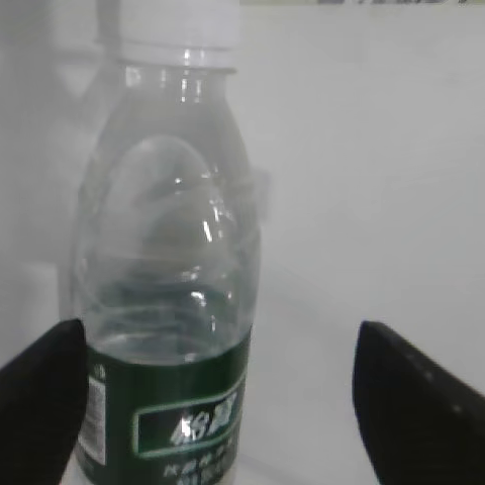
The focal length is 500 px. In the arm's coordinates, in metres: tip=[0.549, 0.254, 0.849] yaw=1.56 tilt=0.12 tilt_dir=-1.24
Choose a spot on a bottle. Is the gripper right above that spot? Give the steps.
Bottle: pixel (168, 234)
Where the gripper would land: (237, 244)
Error right in the image ≈ -0.026 m
Error up in the image ≈ 0.004 m
Image right, in the arm's axes = (cos(yaw), sin(yaw)) = (cos(1.56), sin(1.56)) = (0.011, 1.000)
Image up, in the arm's axes = (-sin(yaw), cos(yaw)) = (-1.000, 0.011)
Move = error right × image right + error up × image up = -0.026 × (0.011, 1.000) + 0.004 × (-1.000, 0.011) = (-0.004, -0.026) m
Goal = tip + move = (0.549, 0.254) + (-0.004, -0.026) = (0.545, 0.228) m
Length of the move = √((-0.004)² + (-0.026)²) = 0.026 m
Lined up (within 0.02 m)? 0.026 ≥ 0.02, so no
